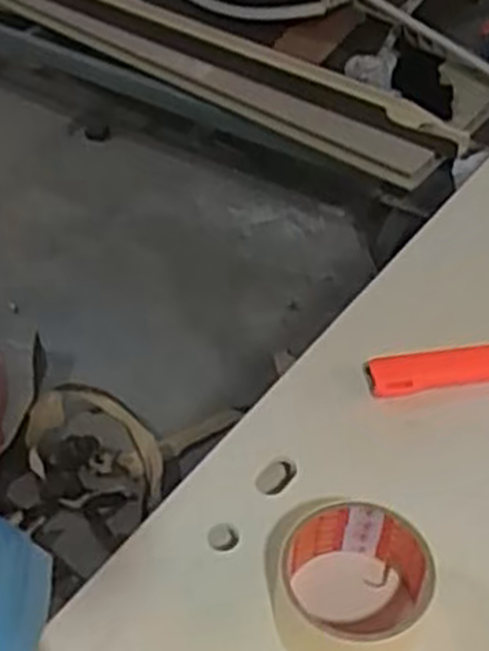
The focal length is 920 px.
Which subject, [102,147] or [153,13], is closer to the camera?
[153,13]

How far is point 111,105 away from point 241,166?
47.8 cm

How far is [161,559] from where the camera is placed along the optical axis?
1.835 feet

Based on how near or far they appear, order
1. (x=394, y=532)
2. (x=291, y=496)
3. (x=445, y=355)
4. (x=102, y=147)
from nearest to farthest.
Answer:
(x=394, y=532)
(x=291, y=496)
(x=445, y=355)
(x=102, y=147)

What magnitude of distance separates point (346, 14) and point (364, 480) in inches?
60.10

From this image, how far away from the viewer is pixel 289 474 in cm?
61.8

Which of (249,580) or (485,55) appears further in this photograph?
(485,55)

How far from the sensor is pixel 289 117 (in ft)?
5.793

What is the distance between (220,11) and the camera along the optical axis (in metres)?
1.882

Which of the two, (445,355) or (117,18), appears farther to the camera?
(117,18)

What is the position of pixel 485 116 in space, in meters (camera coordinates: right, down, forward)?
(0.488, -0.424, 1.829)

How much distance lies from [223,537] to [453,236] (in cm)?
34.1

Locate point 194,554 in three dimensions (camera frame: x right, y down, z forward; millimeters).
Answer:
(-30, 139, 563)

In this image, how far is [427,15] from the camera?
2051 mm

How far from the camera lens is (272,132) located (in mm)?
1873

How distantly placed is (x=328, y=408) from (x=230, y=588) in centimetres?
14.6

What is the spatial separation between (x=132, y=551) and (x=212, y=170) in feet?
5.928

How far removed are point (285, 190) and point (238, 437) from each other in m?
1.558

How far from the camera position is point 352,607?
53.9 cm

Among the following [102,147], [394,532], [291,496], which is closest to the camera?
[394,532]

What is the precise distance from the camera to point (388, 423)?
0.628 meters

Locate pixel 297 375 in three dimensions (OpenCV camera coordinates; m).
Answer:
(0.038, 0.036, 0.653)

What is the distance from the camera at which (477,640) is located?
20.53 inches
